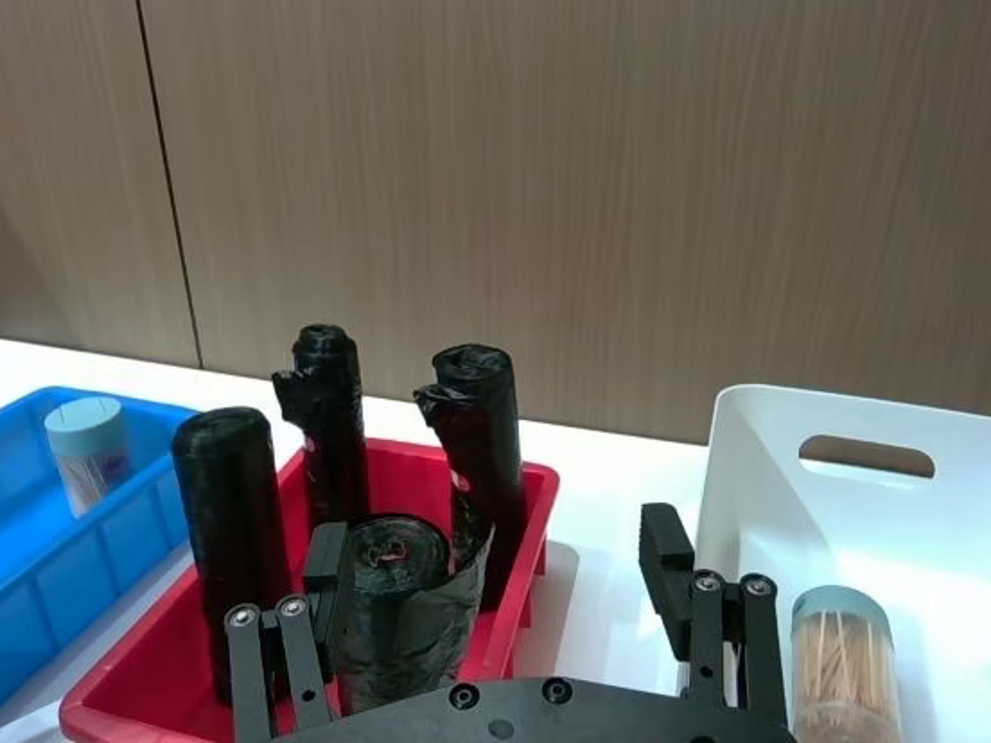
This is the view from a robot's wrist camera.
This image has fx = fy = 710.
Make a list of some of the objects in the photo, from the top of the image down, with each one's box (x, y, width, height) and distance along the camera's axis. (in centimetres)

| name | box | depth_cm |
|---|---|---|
| black garbage bag roll | [271, 325, 97, 203] | 42.8 |
| black garbage bag roll | [415, 345, 111, 265] | 38.5 |
| toothpick container | [45, 397, 86, 120] | 48.5 |
| black garbage bag roll | [172, 407, 119, 297] | 31.9 |
| red plastic basket | [61, 440, 497, 303] | 33.7 |
| black garbage bag roll | [336, 515, 152, 199] | 23.5 |
| toothpick container | [792, 585, 109, 158] | 34.5 |

